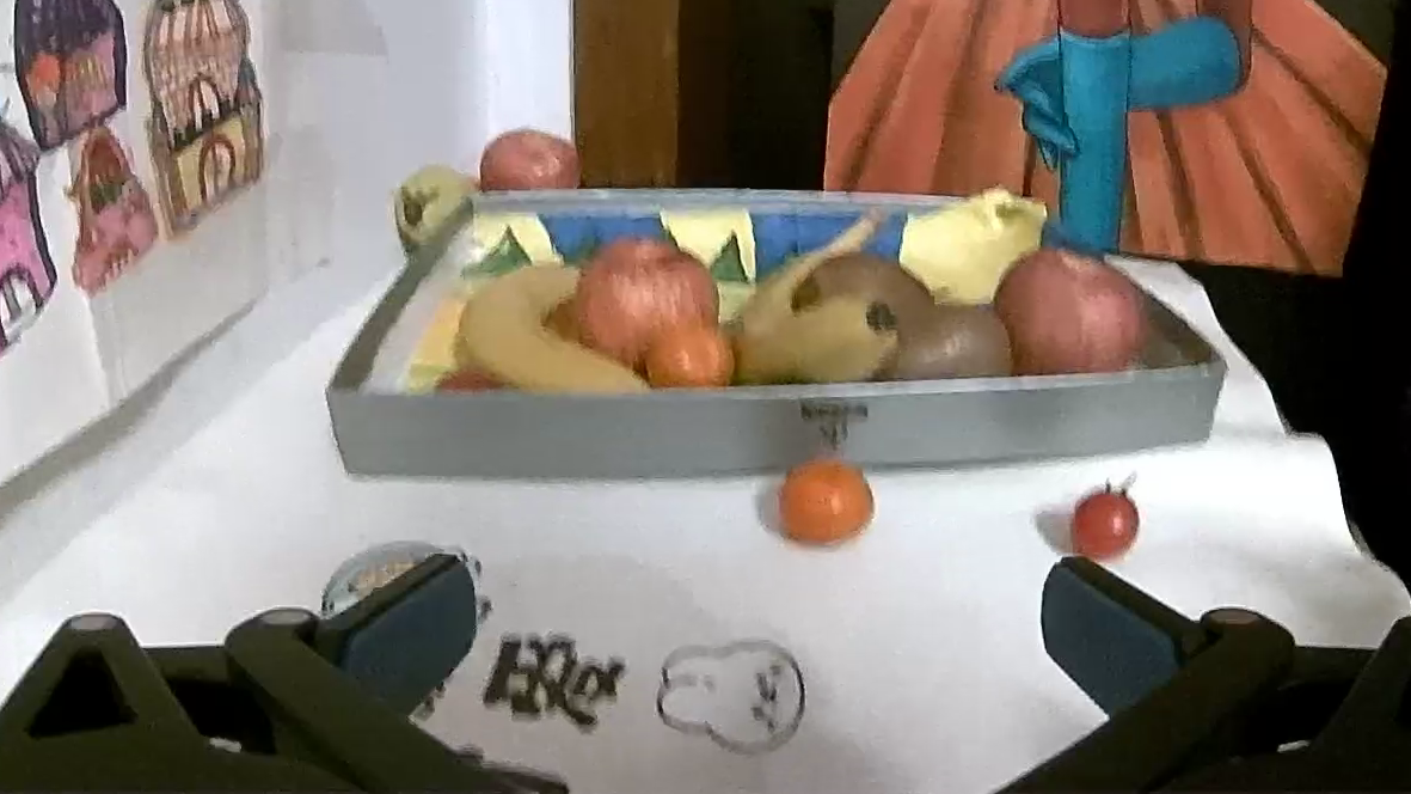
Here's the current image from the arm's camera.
Someone faces the lens and wants the small orange located at <826, 501>. Starting from the cherry tomato located at <1104, 521>, which way should they reach, their right or left? Answer: right
Sliding the small orange located at <826, 501> away from the cherry tomato located at <1104, 521>? Push it left or right, as the camera sees it? Answer: left
